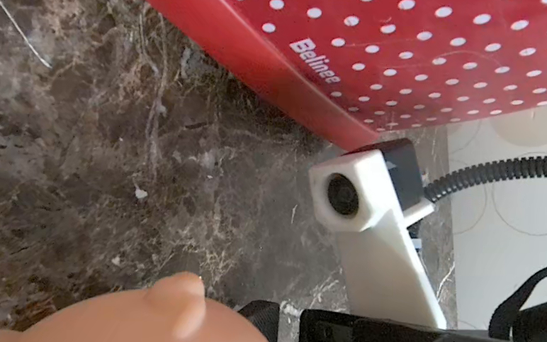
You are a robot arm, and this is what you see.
### If you measured from the camera, would the surface at (386, 73) or the surface at (276, 128) be closer?
The surface at (386, 73).

### What's the range from the camera to the surface at (401, 239)?
22.2 centimetres.

### What's the camera depth reading for the surface at (105, 289)?
19.5 centimetres.

### Does the gap between the lens and the surface at (131, 260) exceed 40 centimetres? (Y/N)
N.

